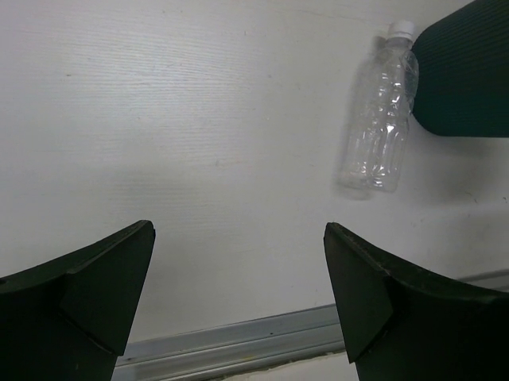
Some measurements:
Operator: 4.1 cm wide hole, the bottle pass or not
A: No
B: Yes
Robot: A
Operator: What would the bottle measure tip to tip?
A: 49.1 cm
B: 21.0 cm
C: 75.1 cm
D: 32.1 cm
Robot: B
